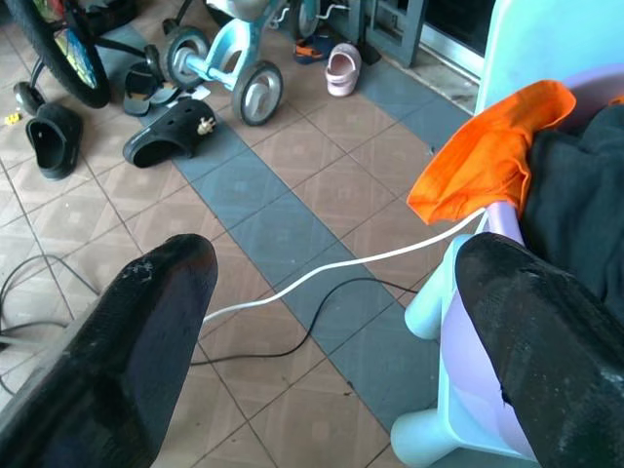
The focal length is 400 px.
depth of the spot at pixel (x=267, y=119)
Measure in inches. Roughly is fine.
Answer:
The distance between the lens and the spot at pixel (x=267, y=119) is 45in.
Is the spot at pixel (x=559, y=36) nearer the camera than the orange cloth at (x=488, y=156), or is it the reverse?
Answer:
Measured from the camera, the closer of the spot at pixel (x=559, y=36) and the orange cloth at (x=488, y=156) is the orange cloth at (x=488, y=156).
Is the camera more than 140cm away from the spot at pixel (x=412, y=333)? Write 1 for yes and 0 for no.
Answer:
0
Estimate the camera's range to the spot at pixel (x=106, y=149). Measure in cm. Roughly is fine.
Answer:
The depth of the spot at pixel (x=106, y=149) is 112cm.
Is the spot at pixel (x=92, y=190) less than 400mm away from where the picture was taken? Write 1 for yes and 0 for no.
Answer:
0
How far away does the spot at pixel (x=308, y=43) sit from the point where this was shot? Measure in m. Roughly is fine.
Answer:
The spot at pixel (x=308, y=43) lies at roughly 1.24m from the camera.
